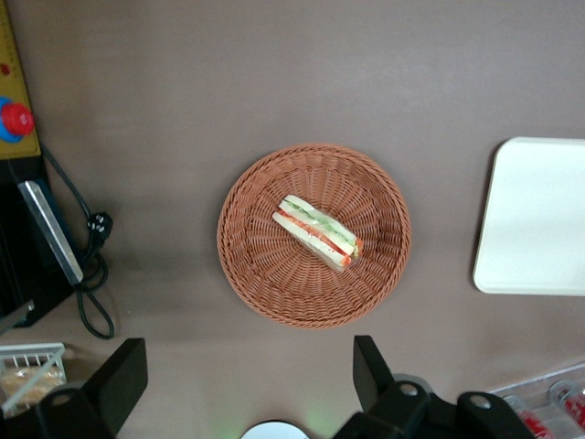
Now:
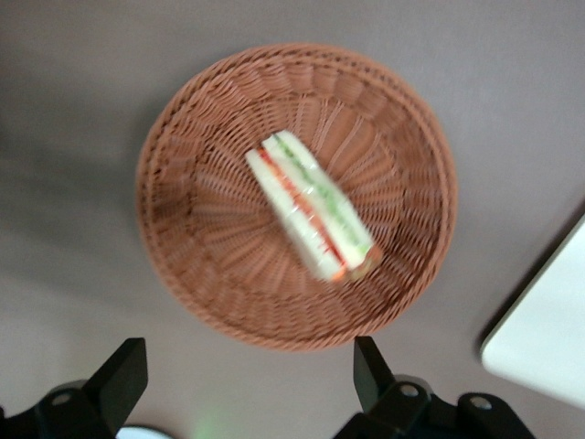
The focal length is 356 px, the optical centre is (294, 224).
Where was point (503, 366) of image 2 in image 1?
[494, 285]
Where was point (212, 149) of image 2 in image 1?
[252, 220]
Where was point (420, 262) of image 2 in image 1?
[398, 238]
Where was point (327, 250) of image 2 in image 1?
[334, 250]
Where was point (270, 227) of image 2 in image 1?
[301, 253]
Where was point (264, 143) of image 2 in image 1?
[280, 206]
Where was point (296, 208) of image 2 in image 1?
[310, 235]
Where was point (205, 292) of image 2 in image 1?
[277, 306]
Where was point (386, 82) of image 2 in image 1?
[332, 151]
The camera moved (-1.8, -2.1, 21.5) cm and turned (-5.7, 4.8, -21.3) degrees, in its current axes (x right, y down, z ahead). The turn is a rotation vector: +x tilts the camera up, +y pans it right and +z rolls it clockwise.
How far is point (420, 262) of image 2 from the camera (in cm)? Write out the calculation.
In image 1: (398, 238)
Lens distortion: small
With the camera's turn undone = (398, 238) rotated by (5.7, -4.8, 21.3) degrees = (361, 234)
Shift in x = 361 - 420 = -59 px
Pixels from centre = 361 - 294 = 67 px
Depth = (focal length · move right - pixels from centre · move ahead) / shift = (356 · (-1.8) - 67 · 21.5) / (-59) = (-640.8 - 1440.5) / (-59) = -2081.3 / (-59) = 35.3 cm
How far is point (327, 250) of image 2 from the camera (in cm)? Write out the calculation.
In image 1: (334, 250)
Lens distortion: small
With the camera's turn undone = (334, 250) rotated by (5.7, -4.8, 21.3) degrees = (299, 222)
Shift in x = 299 - 327 = -28 px
Pixels from centre = 299 - 294 = 5 px
Depth = (focal length · move right - pixels from centre · move ahead) / shift = (356 · (-1.8) - 5 · 21.5) / (-28) = (-640.8 - 107.5) / (-28) = -748.3 / (-28) = 26.7 cm
